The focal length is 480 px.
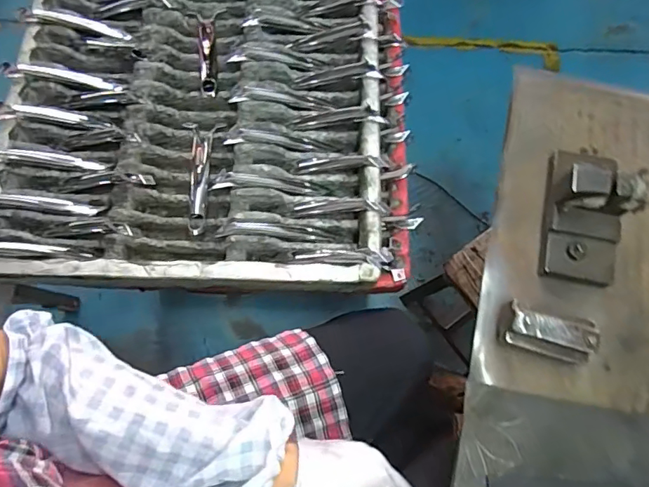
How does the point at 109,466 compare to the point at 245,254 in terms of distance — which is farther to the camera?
the point at 245,254

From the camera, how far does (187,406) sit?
0.398 meters

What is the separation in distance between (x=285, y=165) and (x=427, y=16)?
1324mm

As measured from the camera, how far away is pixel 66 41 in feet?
2.413

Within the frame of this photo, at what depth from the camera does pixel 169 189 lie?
702mm

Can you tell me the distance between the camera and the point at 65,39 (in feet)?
2.408

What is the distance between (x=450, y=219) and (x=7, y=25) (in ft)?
4.845

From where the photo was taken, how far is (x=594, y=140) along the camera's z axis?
0.526 metres

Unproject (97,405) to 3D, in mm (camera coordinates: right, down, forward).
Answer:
(-176, 125, 374)

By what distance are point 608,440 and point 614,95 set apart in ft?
1.180

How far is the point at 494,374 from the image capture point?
0.464 metres

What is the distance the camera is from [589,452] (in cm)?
44.5

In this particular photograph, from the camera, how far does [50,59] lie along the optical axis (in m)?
0.727

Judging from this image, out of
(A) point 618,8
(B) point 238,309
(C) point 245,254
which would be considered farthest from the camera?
(A) point 618,8

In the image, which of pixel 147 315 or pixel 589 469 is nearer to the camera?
pixel 589 469

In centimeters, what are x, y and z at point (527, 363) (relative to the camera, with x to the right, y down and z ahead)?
(18.9, 11.1, 46.5)

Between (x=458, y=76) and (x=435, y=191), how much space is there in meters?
0.329

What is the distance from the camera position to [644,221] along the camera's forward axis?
496 millimetres

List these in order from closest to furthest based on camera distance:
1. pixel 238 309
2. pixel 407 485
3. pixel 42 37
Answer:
pixel 407 485 < pixel 42 37 < pixel 238 309

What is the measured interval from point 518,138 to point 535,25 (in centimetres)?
141.6

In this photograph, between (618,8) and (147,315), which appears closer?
(147,315)

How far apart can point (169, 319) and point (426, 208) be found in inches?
29.14

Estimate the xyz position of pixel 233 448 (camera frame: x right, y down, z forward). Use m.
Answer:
(-0.070, 0.155, 0.373)
